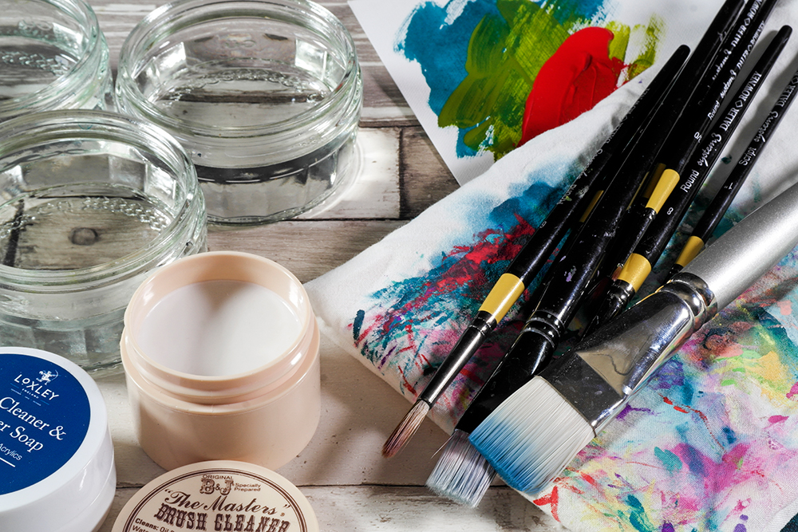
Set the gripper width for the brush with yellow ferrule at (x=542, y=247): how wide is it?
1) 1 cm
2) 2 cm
1
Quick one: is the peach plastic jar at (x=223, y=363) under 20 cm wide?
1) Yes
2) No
1
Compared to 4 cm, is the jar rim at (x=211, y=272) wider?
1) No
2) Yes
2
